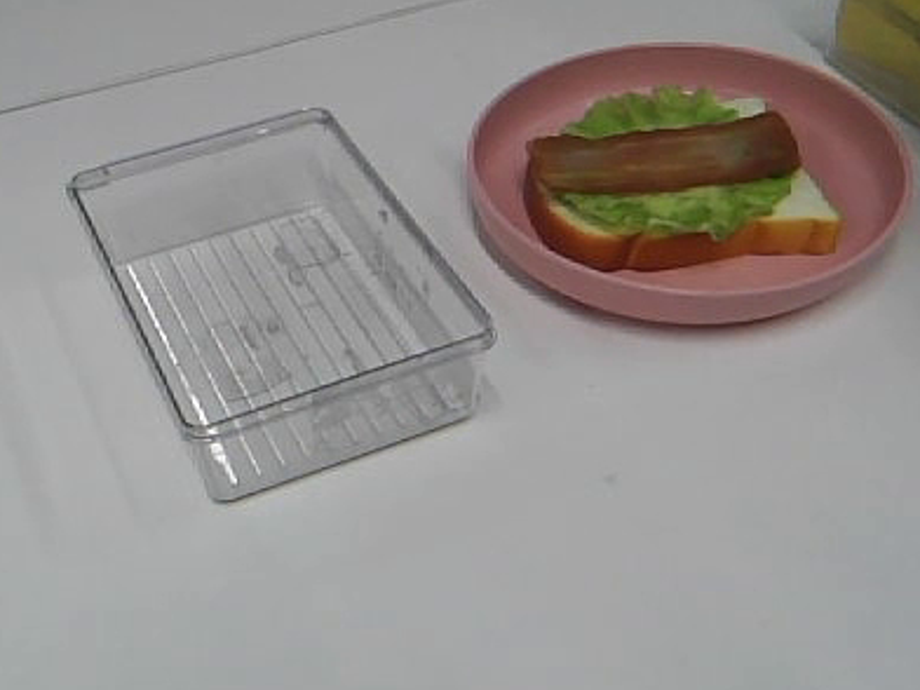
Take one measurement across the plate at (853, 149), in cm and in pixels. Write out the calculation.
Physical size ≈ 20.4 cm
Opposite edges: (470, 184), (909, 184)
Size in pixels = 909 - 470 = 439 px
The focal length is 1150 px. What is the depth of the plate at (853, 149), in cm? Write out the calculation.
Depth = focal length * physical size / size in pixels = 1150 * 20.4 / 439 = 53.4 cm
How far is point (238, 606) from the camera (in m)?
0.44
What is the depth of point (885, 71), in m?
0.63
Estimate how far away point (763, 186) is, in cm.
55.1
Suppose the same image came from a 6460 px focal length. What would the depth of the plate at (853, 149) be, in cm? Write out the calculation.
Depth = focal length * physical size / size in pixels = 6460 * 20.4 / 439 = 300.2 cm
